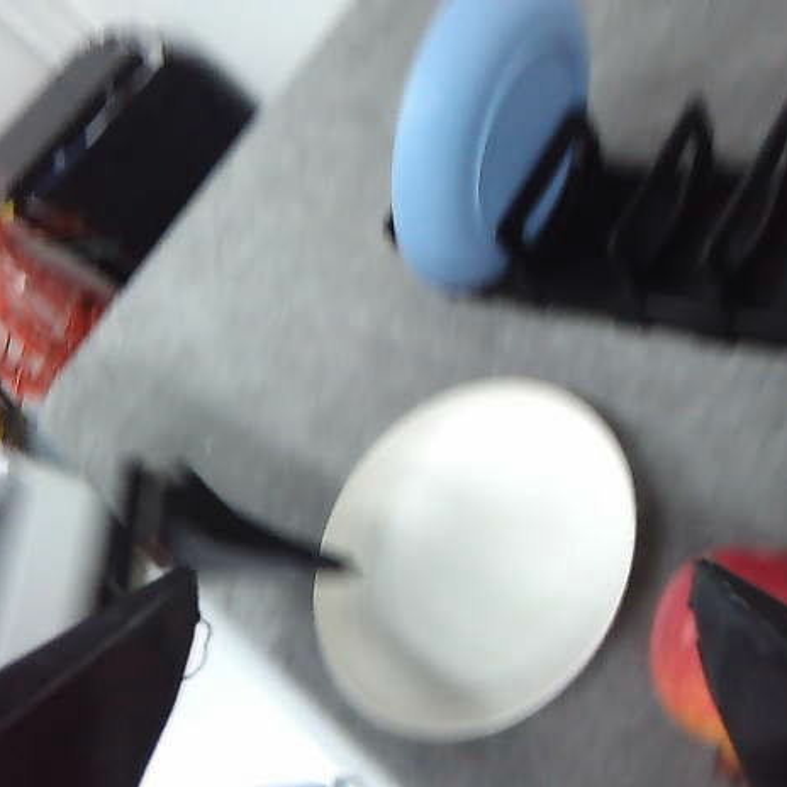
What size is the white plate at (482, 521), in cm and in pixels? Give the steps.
Actual span ≈ 20.0 cm
Opposite edges: (443, 739), (508, 378)
Apparent span = √((508 − 443)² + (739 − 378)²) = 367 px
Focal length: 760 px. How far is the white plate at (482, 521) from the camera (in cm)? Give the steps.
Distance from the camera = focal length × actual span ÷ apparent span = 760 × 20.0 ÷ 367 = 41.4 cm
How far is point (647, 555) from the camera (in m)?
0.383
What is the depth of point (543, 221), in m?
0.489
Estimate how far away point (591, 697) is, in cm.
36.3
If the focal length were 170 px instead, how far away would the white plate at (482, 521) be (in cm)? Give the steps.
Distance from the camera = focal length × actual span ÷ apparent span = 170 × 20.0 ÷ 367 = 9.3 cm
